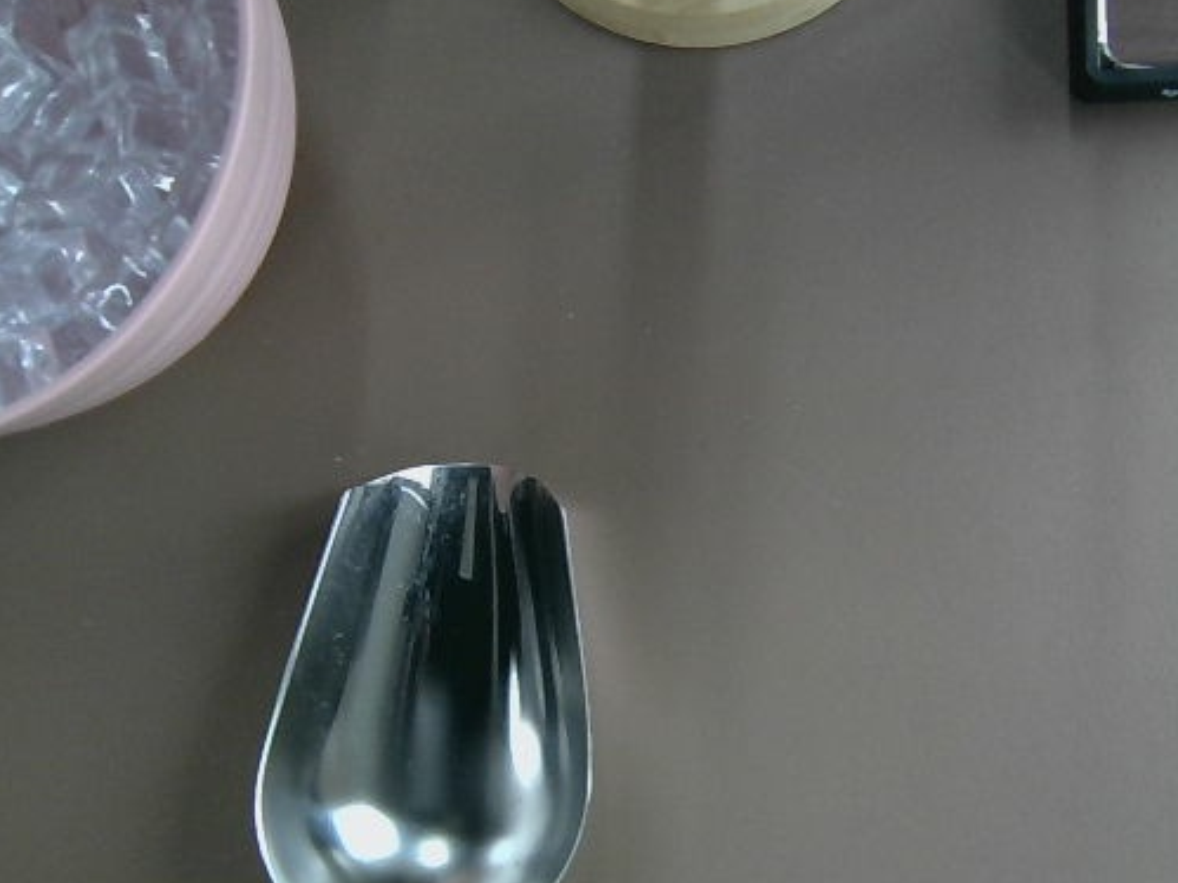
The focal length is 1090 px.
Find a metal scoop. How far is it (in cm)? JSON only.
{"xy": [426, 763], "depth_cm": 33.1}
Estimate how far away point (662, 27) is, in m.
0.35
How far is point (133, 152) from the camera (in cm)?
31.0
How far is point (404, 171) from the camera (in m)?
0.36
